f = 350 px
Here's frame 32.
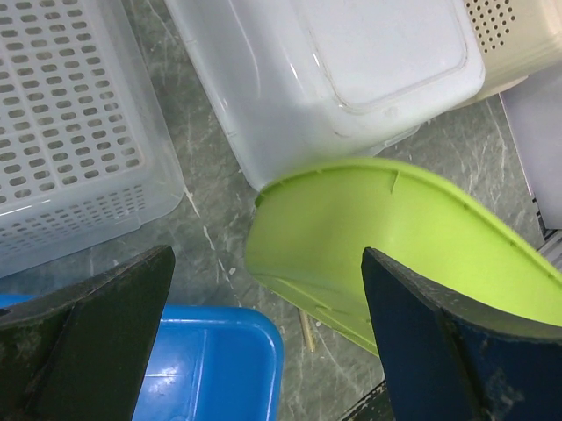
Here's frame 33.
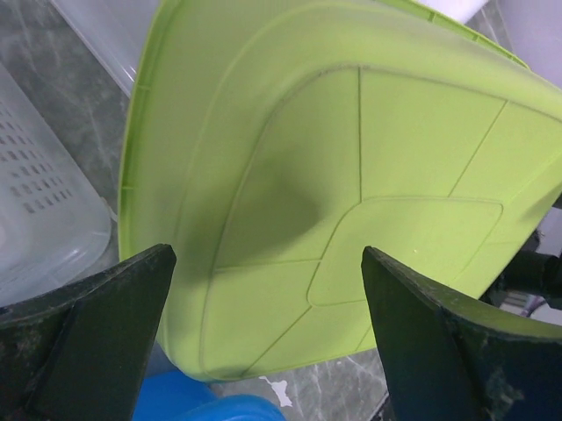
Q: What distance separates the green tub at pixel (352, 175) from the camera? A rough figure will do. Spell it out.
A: sixteen centimetres
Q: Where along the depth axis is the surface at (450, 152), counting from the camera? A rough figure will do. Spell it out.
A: nineteen centimetres
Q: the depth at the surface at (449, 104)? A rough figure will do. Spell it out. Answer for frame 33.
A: sixteen centimetres
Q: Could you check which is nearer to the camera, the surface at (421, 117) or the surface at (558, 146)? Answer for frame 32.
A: the surface at (421, 117)
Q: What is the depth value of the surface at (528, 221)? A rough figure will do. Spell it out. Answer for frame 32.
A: sixty-six centimetres
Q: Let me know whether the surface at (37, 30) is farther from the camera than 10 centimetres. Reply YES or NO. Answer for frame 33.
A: YES
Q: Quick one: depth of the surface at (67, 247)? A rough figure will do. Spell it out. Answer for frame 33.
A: twenty-five centimetres
